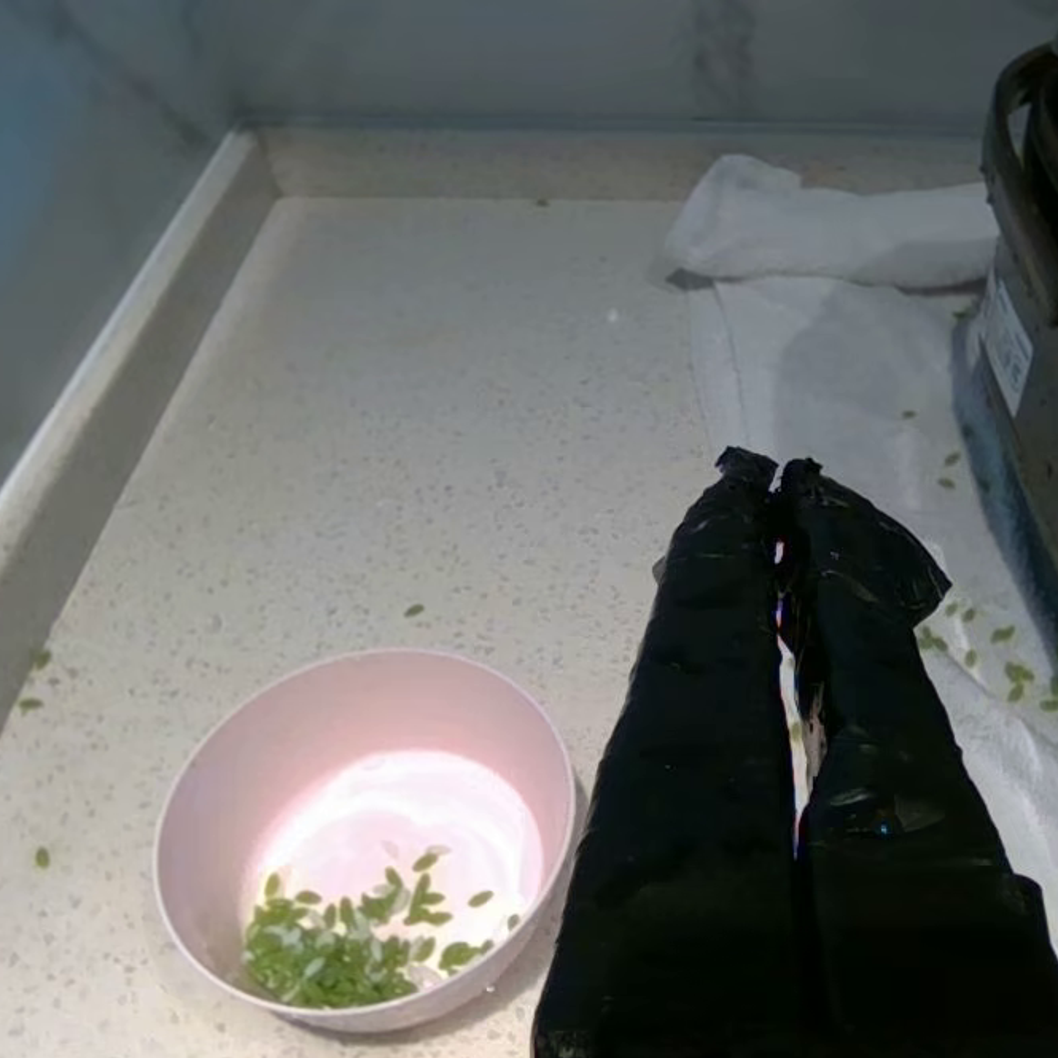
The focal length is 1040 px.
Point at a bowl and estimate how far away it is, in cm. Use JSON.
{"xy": [385, 761], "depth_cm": 35.1}
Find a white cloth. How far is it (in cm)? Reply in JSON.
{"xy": [831, 360], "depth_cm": 51.5}
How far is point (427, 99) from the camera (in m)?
0.61
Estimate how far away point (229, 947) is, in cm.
30.0
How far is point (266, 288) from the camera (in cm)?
56.0
